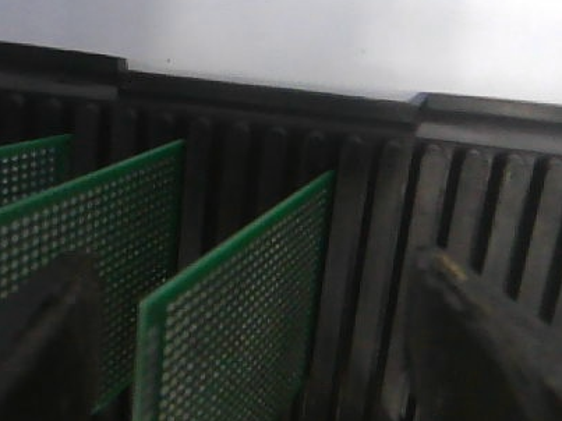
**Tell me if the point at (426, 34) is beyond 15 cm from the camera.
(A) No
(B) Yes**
(B) Yes

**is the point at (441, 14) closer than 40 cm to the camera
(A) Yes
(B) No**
(A) Yes

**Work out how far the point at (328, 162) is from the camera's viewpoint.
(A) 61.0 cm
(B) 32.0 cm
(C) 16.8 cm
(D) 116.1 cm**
(C) 16.8 cm

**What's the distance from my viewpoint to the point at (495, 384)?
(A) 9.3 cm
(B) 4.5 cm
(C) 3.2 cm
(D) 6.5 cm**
(A) 9.3 cm

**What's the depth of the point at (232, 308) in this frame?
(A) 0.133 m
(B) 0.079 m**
(A) 0.133 m

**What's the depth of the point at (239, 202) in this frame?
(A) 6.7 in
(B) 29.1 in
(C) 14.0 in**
(A) 6.7 in

